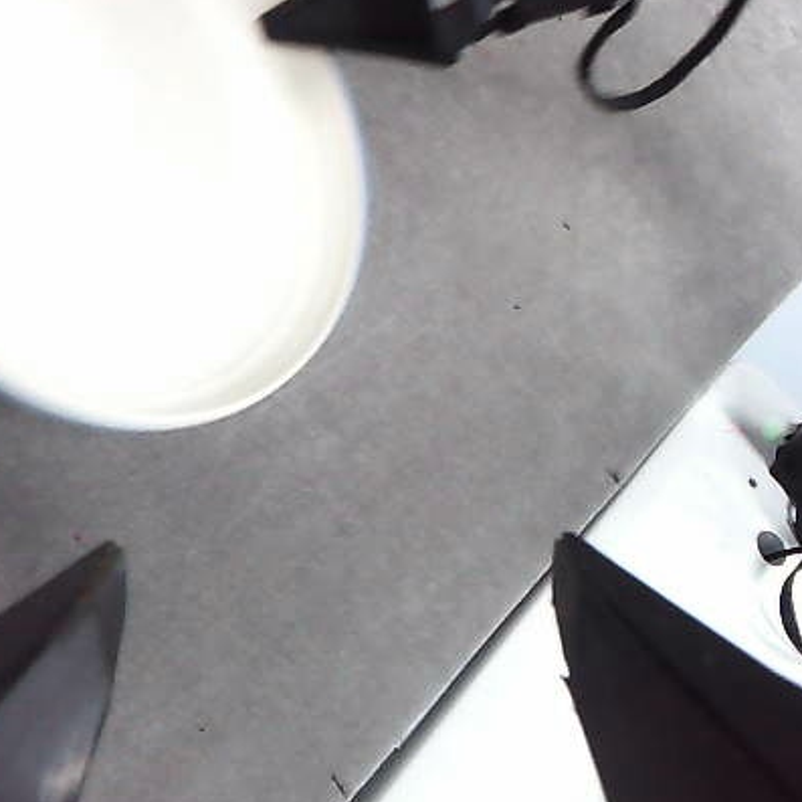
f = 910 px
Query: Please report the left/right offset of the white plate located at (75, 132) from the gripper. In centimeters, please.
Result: 9.9 to the left
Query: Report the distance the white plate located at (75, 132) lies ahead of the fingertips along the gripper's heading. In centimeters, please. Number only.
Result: 24.0
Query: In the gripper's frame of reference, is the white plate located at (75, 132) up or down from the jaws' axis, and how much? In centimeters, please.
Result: 2.6 up
